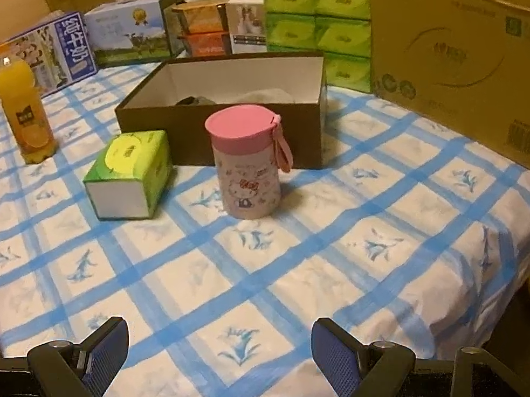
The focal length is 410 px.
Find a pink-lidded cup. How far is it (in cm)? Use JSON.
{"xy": [249, 146], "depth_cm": 49.4}
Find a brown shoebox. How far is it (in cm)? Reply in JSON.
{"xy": [219, 80], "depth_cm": 81.7}
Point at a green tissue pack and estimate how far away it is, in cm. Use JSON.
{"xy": [126, 180], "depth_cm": 55.8}
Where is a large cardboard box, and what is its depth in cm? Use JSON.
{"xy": [480, 9], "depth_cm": 46.9}
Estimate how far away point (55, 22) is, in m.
1.04
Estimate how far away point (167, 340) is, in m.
0.44
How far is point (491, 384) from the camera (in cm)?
6.9
